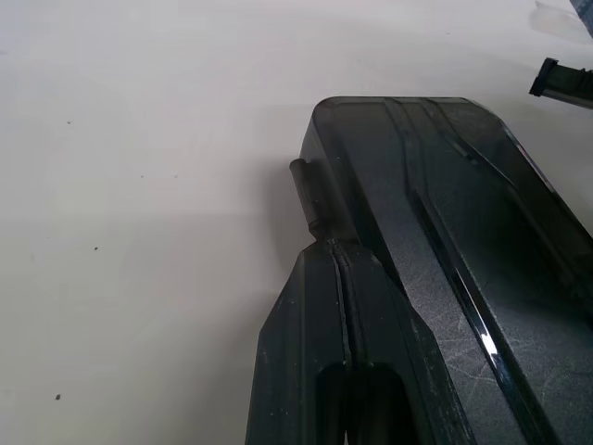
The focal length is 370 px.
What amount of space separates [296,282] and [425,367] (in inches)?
1.11

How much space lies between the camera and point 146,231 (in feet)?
0.355

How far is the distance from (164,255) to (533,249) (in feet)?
0.333

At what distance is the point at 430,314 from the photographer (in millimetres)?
79

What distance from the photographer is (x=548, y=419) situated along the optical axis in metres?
0.070

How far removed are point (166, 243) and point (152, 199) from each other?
17 mm

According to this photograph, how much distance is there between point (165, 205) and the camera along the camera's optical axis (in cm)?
11.5

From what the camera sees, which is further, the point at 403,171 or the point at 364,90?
the point at 364,90

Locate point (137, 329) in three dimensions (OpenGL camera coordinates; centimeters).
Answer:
(-4.0, -2.7, -9.1)

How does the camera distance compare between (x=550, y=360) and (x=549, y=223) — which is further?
(x=549, y=223)

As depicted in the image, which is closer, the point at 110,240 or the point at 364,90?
the point at 110,240

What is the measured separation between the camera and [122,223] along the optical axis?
0.355 feet

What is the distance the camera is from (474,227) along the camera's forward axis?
0.321ft

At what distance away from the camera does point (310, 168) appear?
0.117m

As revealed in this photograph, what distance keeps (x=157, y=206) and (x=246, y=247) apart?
0.031 m

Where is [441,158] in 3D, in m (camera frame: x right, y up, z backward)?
(0.045, 0.020, -0.113)

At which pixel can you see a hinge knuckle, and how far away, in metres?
(310,194), 0.110 metres

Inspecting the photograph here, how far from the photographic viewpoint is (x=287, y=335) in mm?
61
